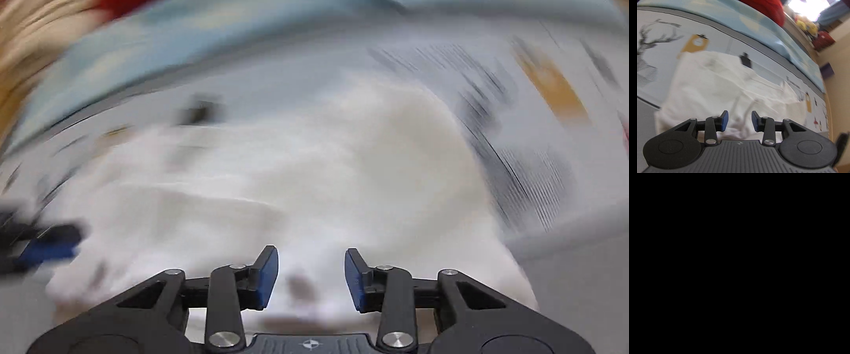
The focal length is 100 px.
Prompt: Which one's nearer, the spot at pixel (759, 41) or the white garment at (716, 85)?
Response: The white garment at (716, 85)

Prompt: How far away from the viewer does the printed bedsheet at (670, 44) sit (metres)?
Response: ~0.207 metres

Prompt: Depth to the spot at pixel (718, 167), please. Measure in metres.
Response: ~0.038 metres

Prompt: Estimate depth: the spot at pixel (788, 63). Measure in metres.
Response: ~0.524 metres

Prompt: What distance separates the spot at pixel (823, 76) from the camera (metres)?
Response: ~1.079 metres

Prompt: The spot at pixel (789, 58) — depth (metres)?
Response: ~0.518 metres

